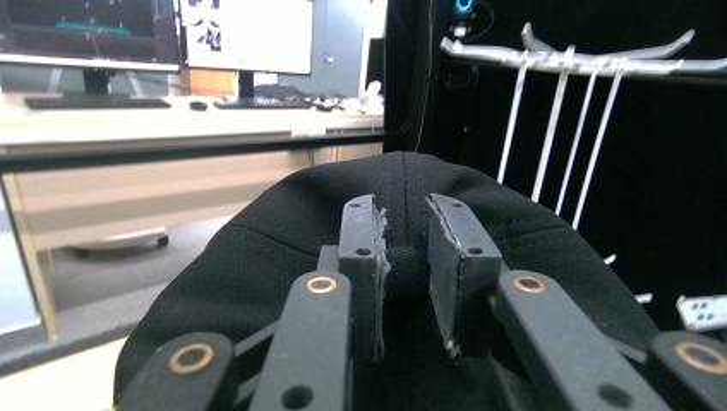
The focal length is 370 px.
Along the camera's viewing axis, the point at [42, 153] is 3.1ft out.
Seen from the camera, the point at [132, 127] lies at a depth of 4.2ft.
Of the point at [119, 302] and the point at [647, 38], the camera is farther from the point at [119, 302].
